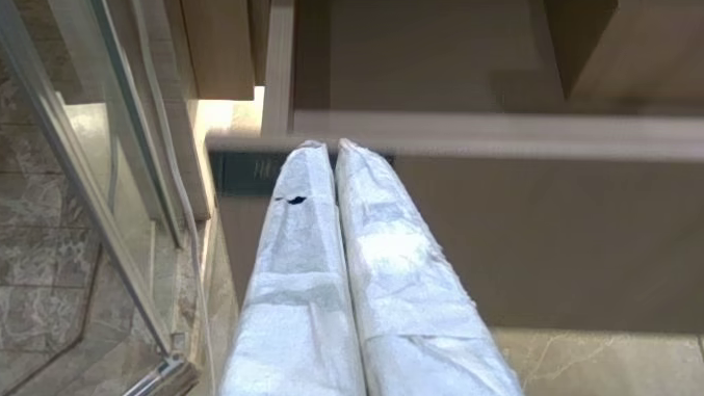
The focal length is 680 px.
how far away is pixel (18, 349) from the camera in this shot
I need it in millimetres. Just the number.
698
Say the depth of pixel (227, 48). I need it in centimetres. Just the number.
63
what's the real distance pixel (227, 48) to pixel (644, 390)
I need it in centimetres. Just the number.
58
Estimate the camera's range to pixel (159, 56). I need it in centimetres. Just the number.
54
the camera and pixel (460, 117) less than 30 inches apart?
yes
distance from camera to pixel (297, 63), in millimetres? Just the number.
638
